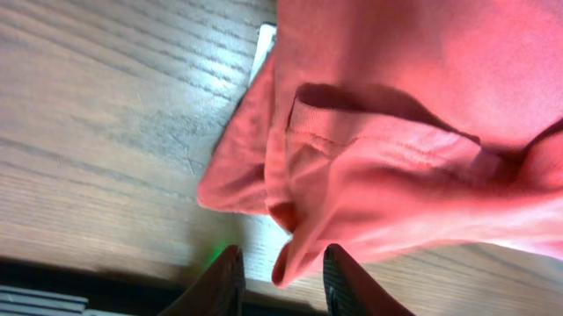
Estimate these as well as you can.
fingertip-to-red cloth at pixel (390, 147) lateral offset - 5.6 cm to the right
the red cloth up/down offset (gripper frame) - 1.2 cm up
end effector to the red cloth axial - 6.4 cm
